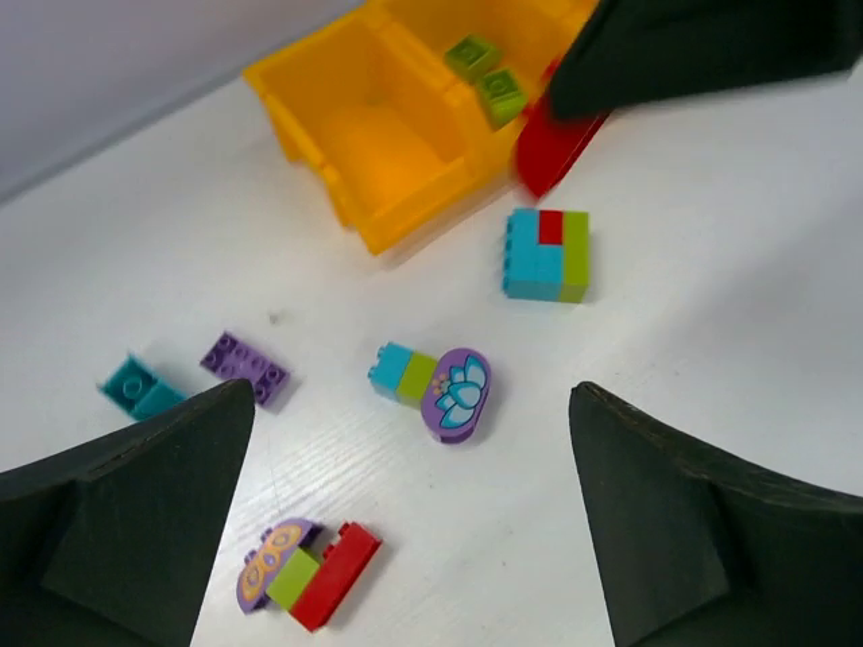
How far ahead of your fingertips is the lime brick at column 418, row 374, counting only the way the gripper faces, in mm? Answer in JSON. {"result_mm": 125}
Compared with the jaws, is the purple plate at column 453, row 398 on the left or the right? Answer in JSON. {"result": "right"}
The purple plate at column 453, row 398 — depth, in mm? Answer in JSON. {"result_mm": 352}
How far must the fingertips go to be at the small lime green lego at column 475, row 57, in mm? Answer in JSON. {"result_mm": 435}
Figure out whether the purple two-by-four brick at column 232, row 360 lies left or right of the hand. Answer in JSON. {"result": "left"}
